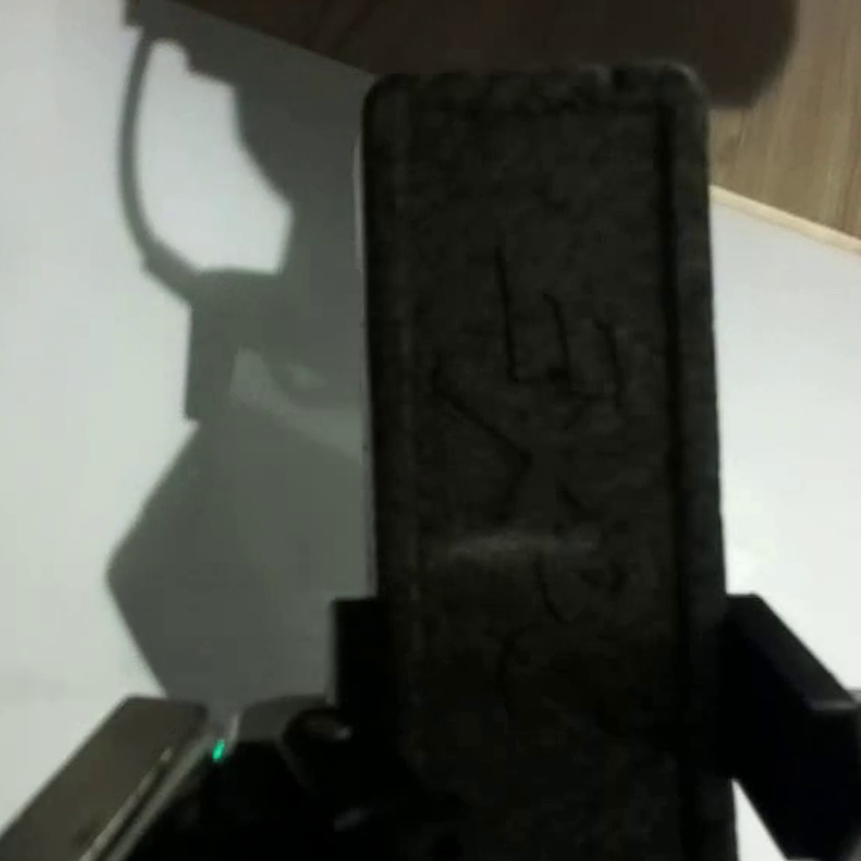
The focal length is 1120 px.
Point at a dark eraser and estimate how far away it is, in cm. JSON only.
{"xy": [539, 280], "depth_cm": 15.4}
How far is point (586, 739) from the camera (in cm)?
15.0
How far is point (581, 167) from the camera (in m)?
0.15
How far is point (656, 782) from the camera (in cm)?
15.0
